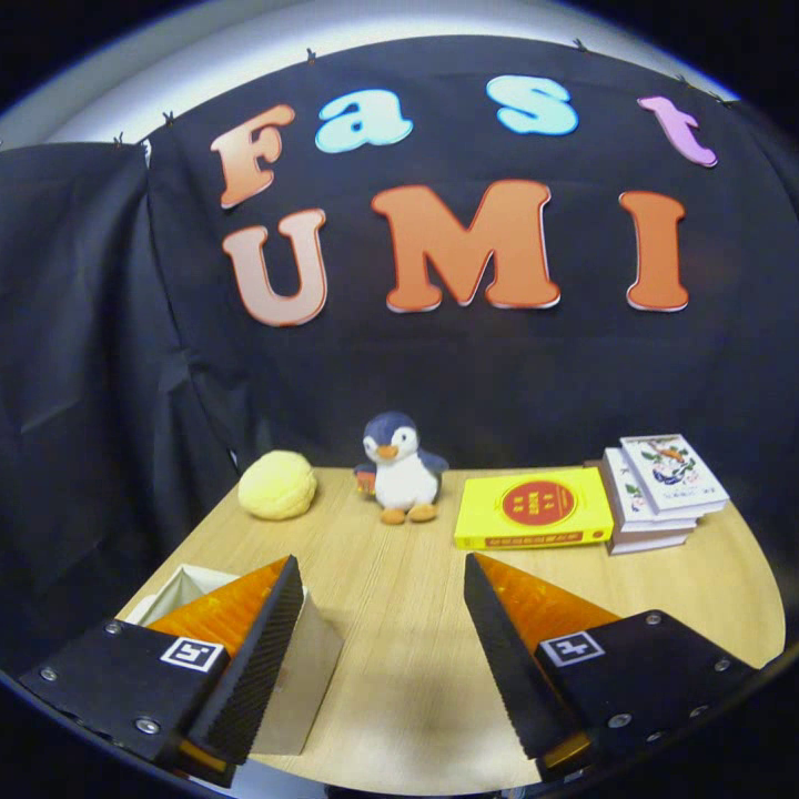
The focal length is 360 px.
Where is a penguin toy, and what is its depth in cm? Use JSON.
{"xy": [400, 467], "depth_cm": 66.1}
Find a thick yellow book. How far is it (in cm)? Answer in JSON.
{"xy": [534, 507], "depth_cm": 56.0}
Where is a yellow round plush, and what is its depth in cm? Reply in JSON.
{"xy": [276, 485], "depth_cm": 67.4}
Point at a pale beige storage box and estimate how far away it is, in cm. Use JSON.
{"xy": [307, 665], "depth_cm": 30.1}
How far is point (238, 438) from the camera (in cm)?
114.6
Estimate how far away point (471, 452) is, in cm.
86.5
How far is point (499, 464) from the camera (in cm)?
84.9
